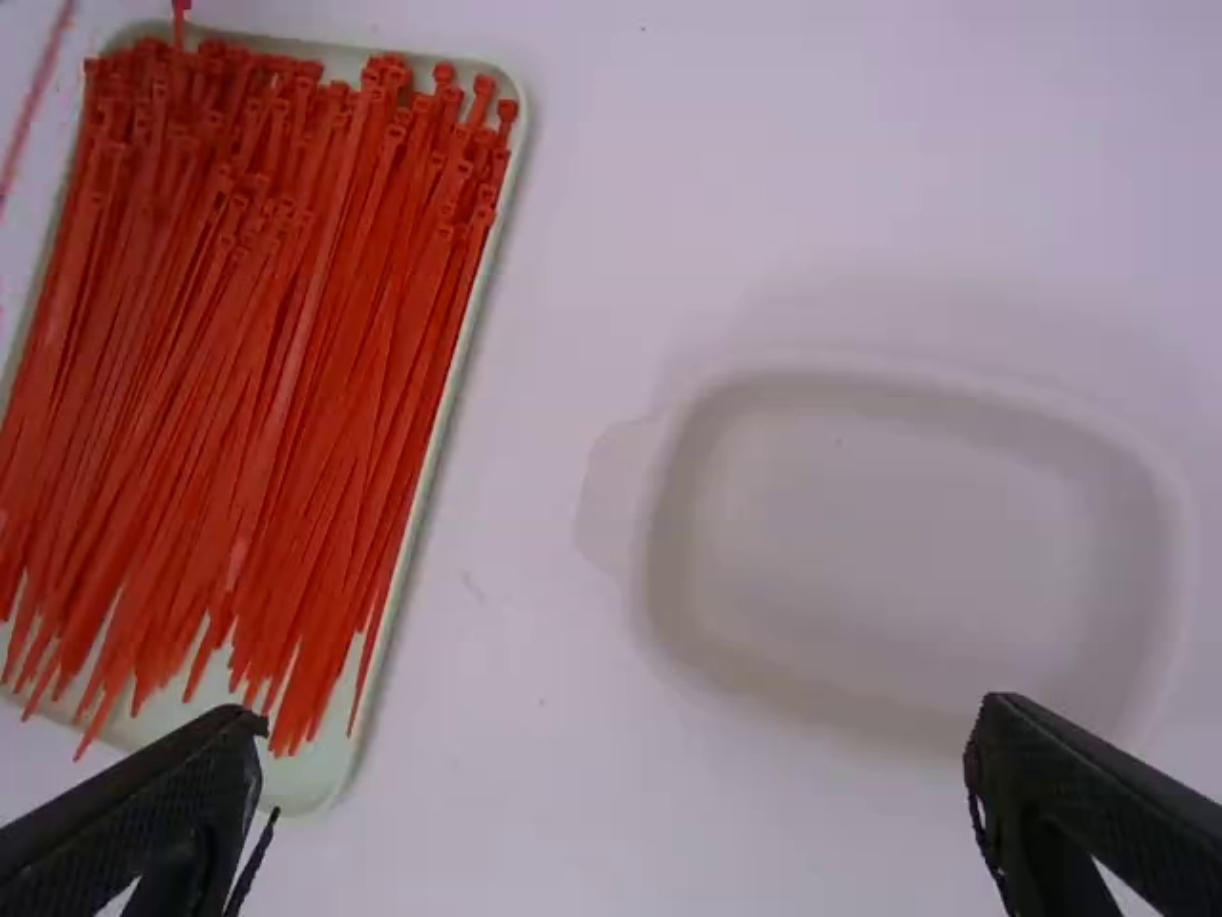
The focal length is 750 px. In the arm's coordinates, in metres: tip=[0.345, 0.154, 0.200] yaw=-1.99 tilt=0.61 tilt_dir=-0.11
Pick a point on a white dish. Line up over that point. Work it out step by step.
White dish: pixel (898, 554)
Where the gripper would land: (739, 615)
Gap right in the image: about 0.067 m
Gap up in the image: about 0.024 m
Image right, in the arm's axes = (cos(yaw), sin(yaw)) = (cos(-1.99), sin(-1.99)) = (-0.407, -0.913)
Image up, in the arm's axes = (-sin(yaw), cos(yaw)) = (0.913, -0.407)
Move = gap right * image right + gap up * image up = 0.067 * (-0.407, -0.913) + 0.024 * (0.913, -0.407) = (-0.005, -0.071) m
Target = tip + move = (0.345, 0.154) + (-0.005, -0.071) = (0.340, 0.083) m
Length of the move = sqrt((-0.005)^2 + (-0.071)^2) = 0.071 m
Already lined up (within 0.02 m)? 0.071 >= 0.02, so no
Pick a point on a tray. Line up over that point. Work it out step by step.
Tray: pixel (317, 761)
Where the gripper would land: (739, 615)
Gap right in the image: about -0.202 m
Gap up in the image: about -0.069 m
Image right, in the arm's axes = (cos(yaw), sin(yaw)) = (cos(-1.99), sin(-1.99)) = (-0.407, -0.913)
Image up, in the arm's axes = (-sin(yaw), cos(yaw)) = (0.913, -0.407)
Move = gap right * image right + gap up * image up = -0.202 * (-0.407, -0.913) + (-0.069) * (0.913, -0.407) = (0.019, 0.213) m
Target = tip + move = (0.345, 0.154) + (0.019, 0.213) = (0.364, 0.367) m
Length of the move = sqrt(0.019^2 + 0.213^2) = 0.214 m
Already lined up (within 0.02 m)? 0.214 >= 0.02, so no
